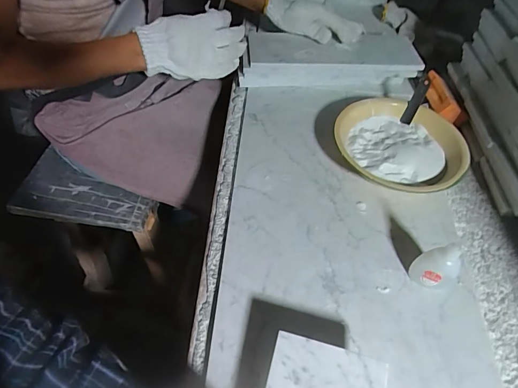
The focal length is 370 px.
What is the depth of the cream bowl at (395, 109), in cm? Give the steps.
Opposite edges: (333, 129), (470, 163)
Real span ≈ 20.8 cm
Span in the image = sqrt((470 - 333)^2 + (163 - 129)^2) = 141 px
Distance = focal length * real span / span in the image = 370 * 20.8 / 141 = 54.6 cm
